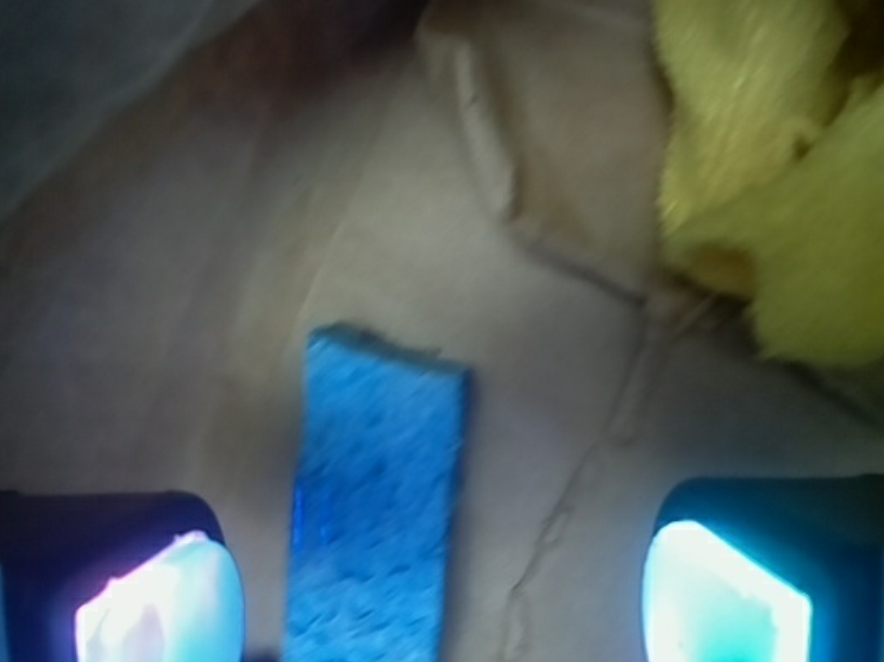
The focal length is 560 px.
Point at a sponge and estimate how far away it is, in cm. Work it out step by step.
Pixel: (368, 530)
Edge pixels: (289, 525), (450, 539)
Apparent span = sqrt((450 - 289)**2 + (539 - 525)**2) = 162 px
Actual span ~ 2.6 cm
Depth = focal length * actual span / apparent span = 560 * 2.6 / 162 = 9.0 cm
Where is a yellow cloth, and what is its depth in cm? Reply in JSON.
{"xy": [823, 175], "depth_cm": 6.7}
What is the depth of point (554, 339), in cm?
10.7
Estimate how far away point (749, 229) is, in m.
0.069
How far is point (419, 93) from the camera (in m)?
0.111
